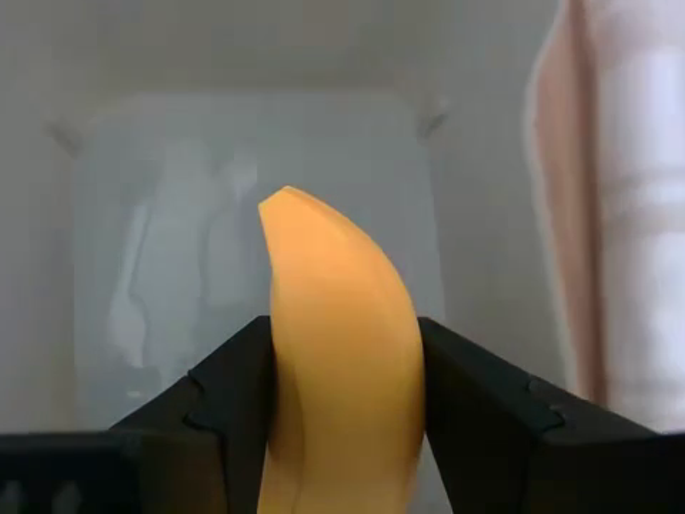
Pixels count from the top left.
Work out how far the yellow banana at [337, 314] is from the camera's viewpoint.
8.9 cm
Work out how far the surface at [545, 409] is from the camera's viewpoint.
6.6 cm
Work out how far the surface at [398, 379] is from the camera's viewpoint.
8.8 cm
Work out how far the surface at [423, 353] is from the camera's viewpoint.
9.4 cm
Work out how far the surface at [380, 453] is from the camera's viewpoint.
8.8 cm
Work out how far the surface at [264, 120] is from the camera's viewpoint.
16.1 cm
